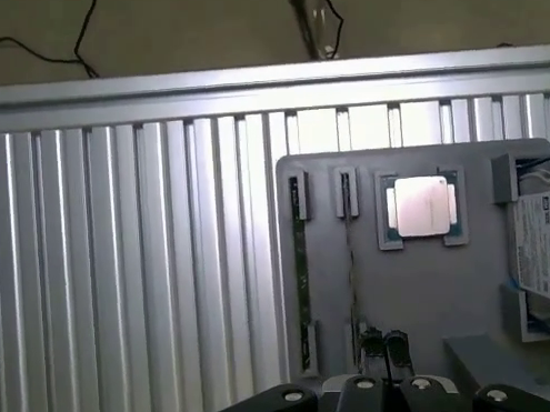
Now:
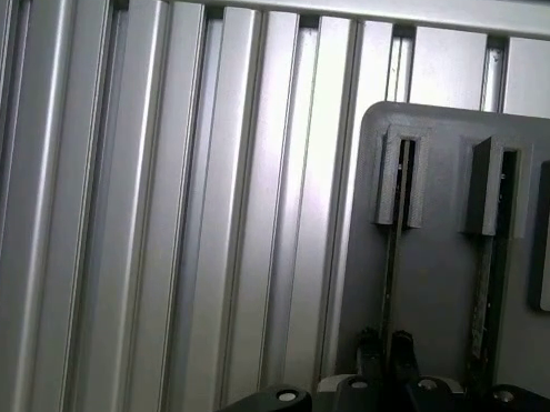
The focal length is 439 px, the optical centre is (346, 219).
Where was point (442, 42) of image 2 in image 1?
[312, 117]
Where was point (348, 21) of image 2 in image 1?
[260, 115]
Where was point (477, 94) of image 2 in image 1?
[335, 142]
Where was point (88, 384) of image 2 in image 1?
[158, 333]
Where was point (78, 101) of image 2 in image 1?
[124, 185]
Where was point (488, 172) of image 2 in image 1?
[335, 186]
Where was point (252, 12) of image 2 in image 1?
[207, 120]
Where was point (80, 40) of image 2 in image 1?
[120, 152]
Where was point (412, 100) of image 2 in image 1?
[302, 152]
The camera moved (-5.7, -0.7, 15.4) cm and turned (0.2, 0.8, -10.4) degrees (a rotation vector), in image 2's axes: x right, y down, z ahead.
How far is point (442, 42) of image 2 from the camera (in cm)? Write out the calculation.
In image 1: (312, 117)
Lens distortion: small
With the camera's turn undone = (312, 117) rotated by (-0.2, -0.8, 10.4) degrees = (325, 114)
Parallax in x = 325 - 442 = -117 px
Pixels from centre = 325 - 346 = -21 px
Depth = (focal length * move right - pixels from centre * move ahead) / parallax = (439 * (-5.7) - (-21) * 15.4) / (-117) = (-2502.3 - (-323.4)) / (-117) = -2178.9 / (-117) = 18.6 cm
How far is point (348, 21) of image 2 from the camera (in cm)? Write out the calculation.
In image 1: (260, 115)
Lens distortion: small
With the camera's turn undone = (260, 115) rotated by (-0.2, -0.8, 10.4) degrees = (274, 102)
Parallax in y = 102 - 21 = 81 px
Pixels from centre = 102 - 219 = -117 px
Depth = (focal length * move down - pixels from centre * move ahead) / parallax = (439 * (-0.7) - (-117) * 15.4) / 81 = (-307.3 - (-1801.8)) / 81 = 1494.5 / 81 = 18.5 cm
